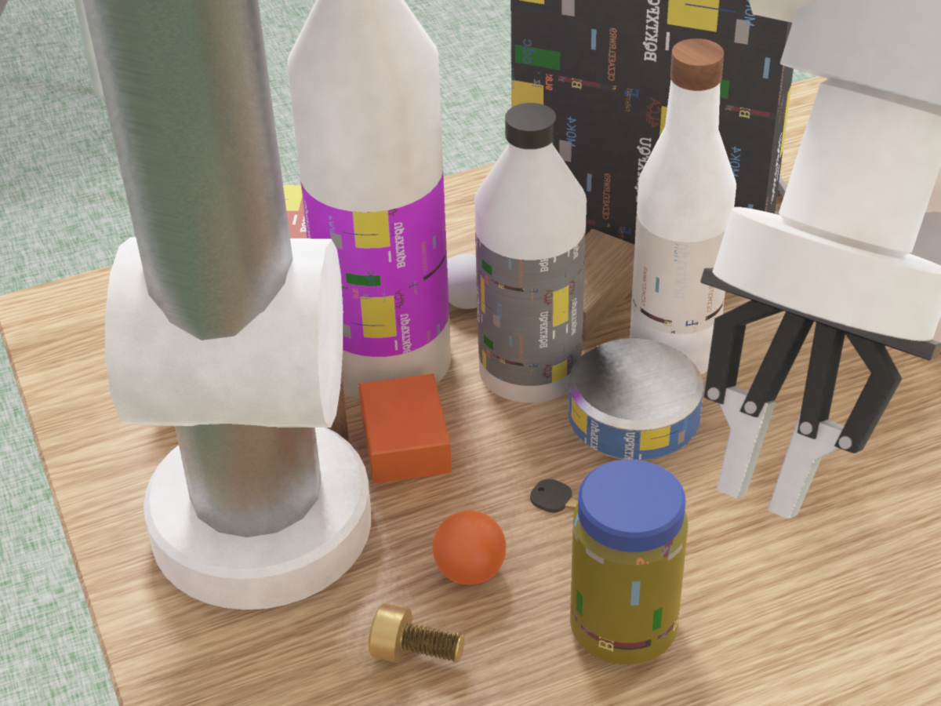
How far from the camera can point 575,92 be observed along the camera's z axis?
3.505 feet

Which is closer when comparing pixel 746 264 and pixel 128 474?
pixel 746 264

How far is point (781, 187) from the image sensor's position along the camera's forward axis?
1.20m

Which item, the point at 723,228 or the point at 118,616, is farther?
the point at 723,228

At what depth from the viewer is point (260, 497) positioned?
35.18 inches

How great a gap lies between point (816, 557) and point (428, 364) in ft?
0.91

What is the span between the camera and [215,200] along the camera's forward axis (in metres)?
0.75

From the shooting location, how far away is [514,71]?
107.5 cm

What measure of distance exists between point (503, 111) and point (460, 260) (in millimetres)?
1664

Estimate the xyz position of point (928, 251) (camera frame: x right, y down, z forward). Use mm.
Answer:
(304, -68, 1059)

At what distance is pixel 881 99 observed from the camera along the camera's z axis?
0.54 m

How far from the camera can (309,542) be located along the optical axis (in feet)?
2.98

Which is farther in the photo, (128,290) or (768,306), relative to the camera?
(128,290)

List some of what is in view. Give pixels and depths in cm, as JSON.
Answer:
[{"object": "ball", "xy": [469, 547], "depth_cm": 89.9}, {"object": "key", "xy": [552, 496], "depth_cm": 97.5}]

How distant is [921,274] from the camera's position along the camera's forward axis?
21.37 inches

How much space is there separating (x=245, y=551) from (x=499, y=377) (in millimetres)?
220

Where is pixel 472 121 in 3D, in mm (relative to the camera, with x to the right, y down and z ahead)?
(3, -393, 2701)

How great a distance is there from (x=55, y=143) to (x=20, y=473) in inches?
30.78
